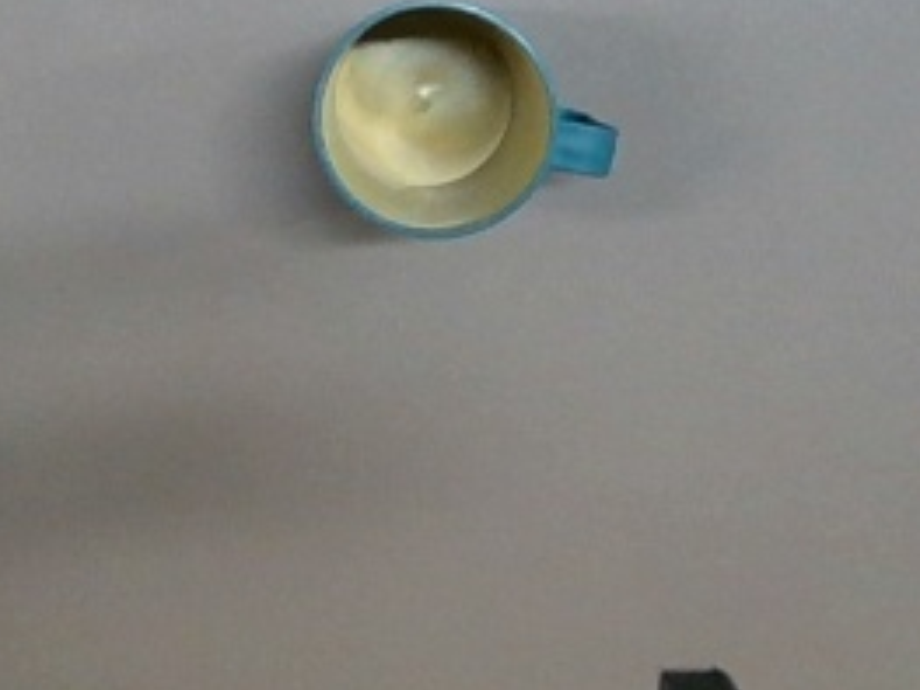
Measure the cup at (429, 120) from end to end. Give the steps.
Actual span ~ 9.4 cm
Edge pixels: (327, 167), (544, 69)
Span in the image = sqrt((544 - 327)**2 + (167 - 69)**2) = 238 px
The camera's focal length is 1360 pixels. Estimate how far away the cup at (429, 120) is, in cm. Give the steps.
Distance from the camera = focal length * actual span / span in the image = 1360 * 9.4 / 238 = 53.7 cm
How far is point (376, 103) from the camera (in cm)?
55.4
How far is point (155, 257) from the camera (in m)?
0.56
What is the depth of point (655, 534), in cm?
58.0
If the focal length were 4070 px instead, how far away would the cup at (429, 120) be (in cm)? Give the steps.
Distance from the camera = focal length * actual span / span in the image = 4070 * 9.4 / 238 = 160.7 cm
